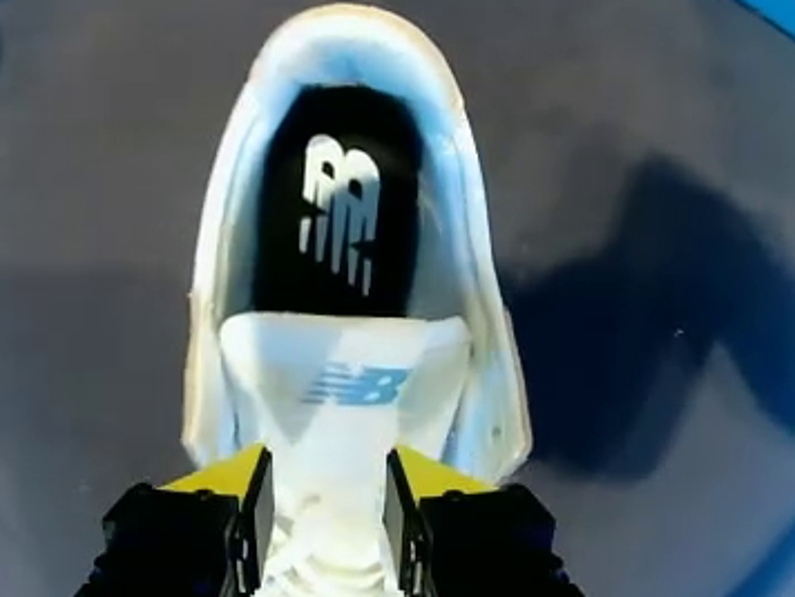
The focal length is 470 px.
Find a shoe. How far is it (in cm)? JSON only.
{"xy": [351, 334], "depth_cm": 11.7}
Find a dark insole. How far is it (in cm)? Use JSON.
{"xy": [336, 251], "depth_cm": 17.4}
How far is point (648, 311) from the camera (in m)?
0.217
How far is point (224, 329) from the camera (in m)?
0.130
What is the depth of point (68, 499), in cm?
22.7
